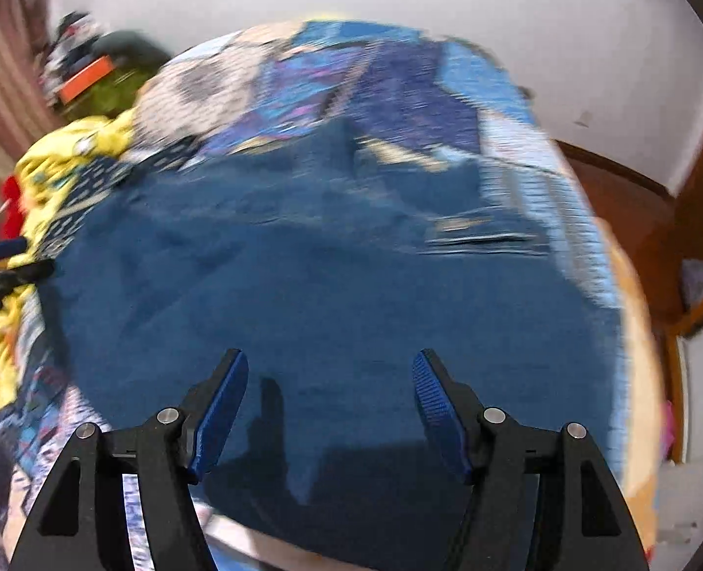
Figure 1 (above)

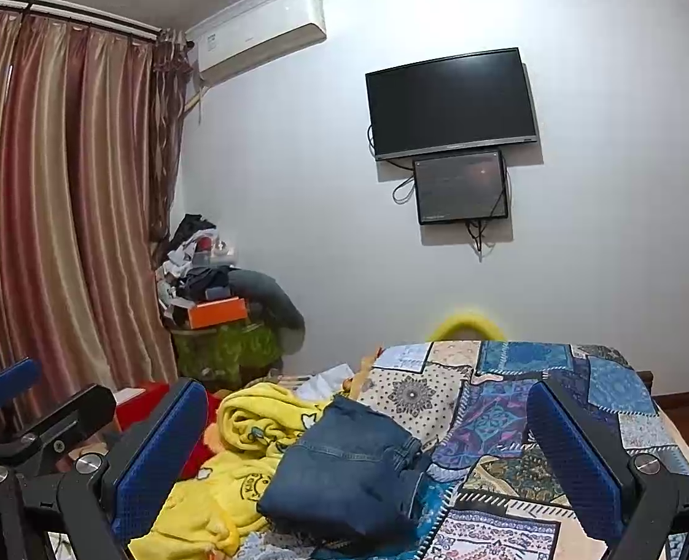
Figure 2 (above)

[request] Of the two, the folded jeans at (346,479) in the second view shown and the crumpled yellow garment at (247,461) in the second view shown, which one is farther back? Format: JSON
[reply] {"answer": "crumpled yellow garment"}
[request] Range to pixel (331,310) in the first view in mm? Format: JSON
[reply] {"answer_mm": 183}
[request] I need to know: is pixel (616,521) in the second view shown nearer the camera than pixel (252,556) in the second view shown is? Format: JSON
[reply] {"answer": true}
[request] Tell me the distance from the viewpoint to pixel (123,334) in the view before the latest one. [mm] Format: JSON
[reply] {"answer_mm": 171}
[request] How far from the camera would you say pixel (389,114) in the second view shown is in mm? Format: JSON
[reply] {"answer_mm": 1579}
